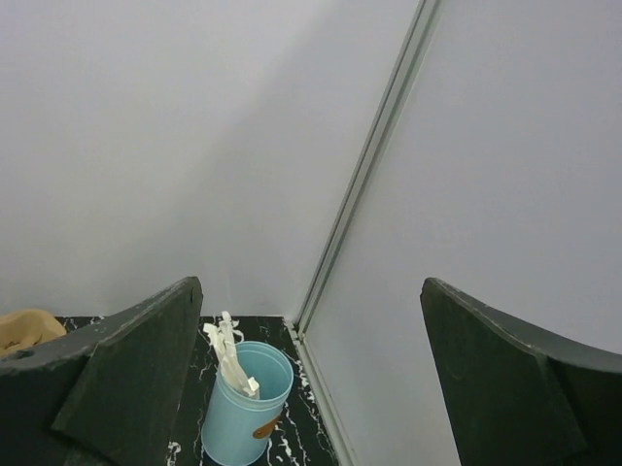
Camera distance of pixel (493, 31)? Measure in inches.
The depth is 19 inches.
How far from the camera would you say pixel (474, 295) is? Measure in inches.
The depth is 19 inches.
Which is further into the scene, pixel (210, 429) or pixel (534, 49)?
Looks like pixel (210, 429).
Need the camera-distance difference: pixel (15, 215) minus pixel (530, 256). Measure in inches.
It's 6 inches farther away.
